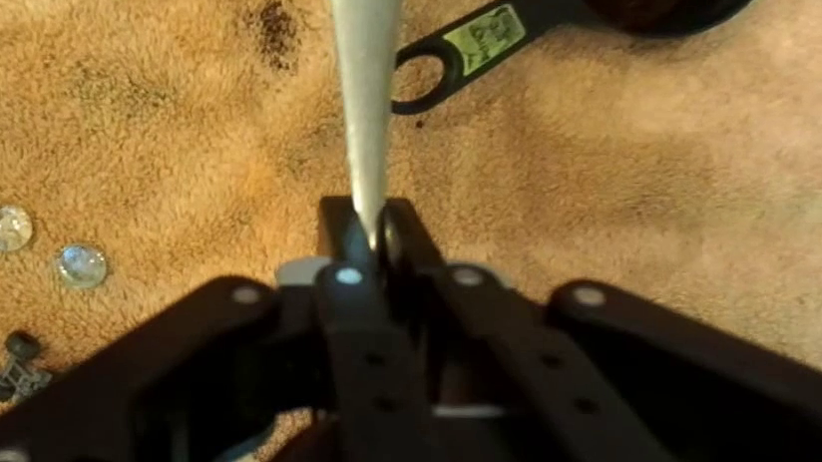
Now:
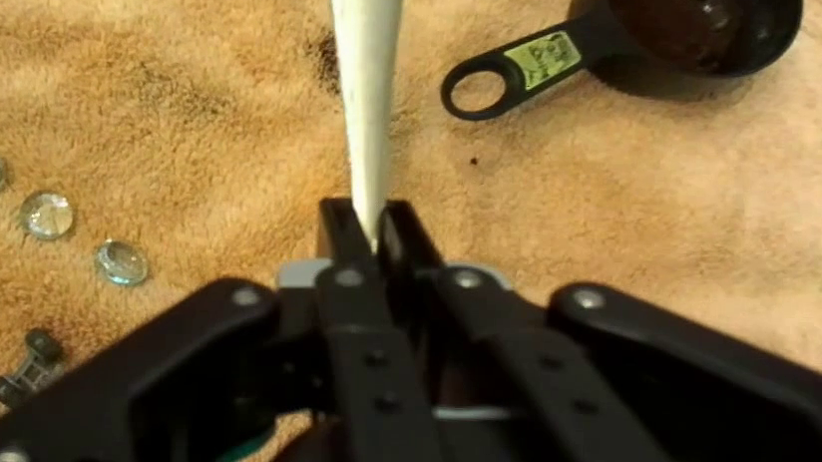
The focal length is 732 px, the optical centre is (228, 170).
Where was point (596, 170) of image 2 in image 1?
[544, 121]
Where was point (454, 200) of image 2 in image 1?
[397, 167]
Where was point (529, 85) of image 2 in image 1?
[467, 70]
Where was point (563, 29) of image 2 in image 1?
[508, 1]
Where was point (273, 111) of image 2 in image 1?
[215, 97]
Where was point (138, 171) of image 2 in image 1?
[87, 173]
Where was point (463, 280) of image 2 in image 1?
on the gripper
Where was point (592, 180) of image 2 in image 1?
[538, 132]
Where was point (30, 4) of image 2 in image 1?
out of view
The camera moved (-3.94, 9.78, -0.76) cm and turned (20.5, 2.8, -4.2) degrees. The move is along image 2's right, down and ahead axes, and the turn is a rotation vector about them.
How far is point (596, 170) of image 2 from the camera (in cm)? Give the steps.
In image 1: (544, 121)
Lens distortion: small
Without the rotation = (544, 121) rotated by (-20.5, -2.8, 4.2) degrees = (509, 411)
Disparity in y = 411 − 170 = 241 px
Pixels from centre = 411 − 170 = 241 px
Depth = (focal length × move down − pixels from centre × move ahead) ÷ disparity = (732 × 9.78 − 241 × (-0.76)) ÷ 241 = (7158.96 − (-183.16)) ÷ 241 = 7342.12 ÷ 241 = 30.5 cm
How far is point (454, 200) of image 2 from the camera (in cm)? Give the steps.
In image 1: (397, 167)
Lens distortion: small
Without the rotation = (397, 167) rotated by (-20.5, -2.8, 4.2) degrees = (359, 451)
Disparity in y = 451 − 200 = 251 px
Pixels from centre = 451 − 170 = 281 px
Depth = (focal length × move down − pixels from centre × move ahead) ÷ disparity = (732 × 9.78 − 281 × (-0.76)) ÷ 251 = (7158.96 − (-213.56)) ÷ 251 = 7372.52 ÷ 251 = 29.4 cm
